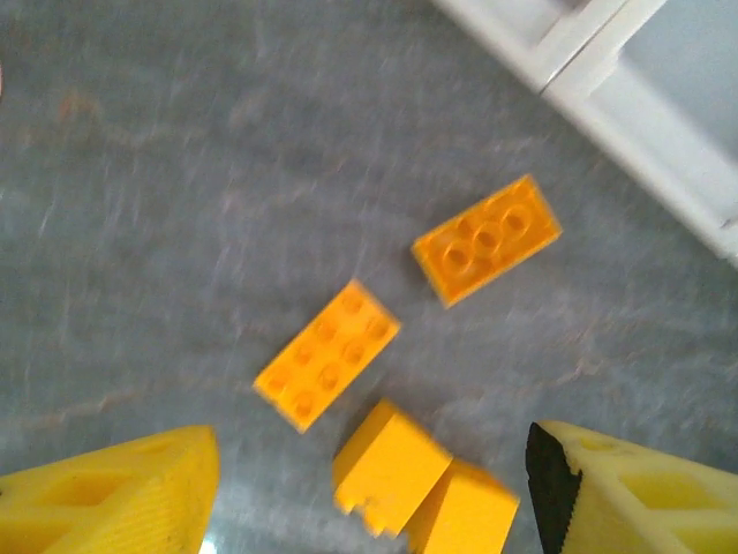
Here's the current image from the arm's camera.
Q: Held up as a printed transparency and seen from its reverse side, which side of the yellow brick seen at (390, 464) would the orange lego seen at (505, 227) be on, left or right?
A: Left
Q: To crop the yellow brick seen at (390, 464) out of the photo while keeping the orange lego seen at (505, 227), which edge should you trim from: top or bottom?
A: Bottom
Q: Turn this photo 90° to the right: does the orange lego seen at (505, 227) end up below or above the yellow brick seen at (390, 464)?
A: Below
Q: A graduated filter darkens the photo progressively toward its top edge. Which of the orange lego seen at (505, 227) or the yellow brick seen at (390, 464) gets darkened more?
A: The orange lego
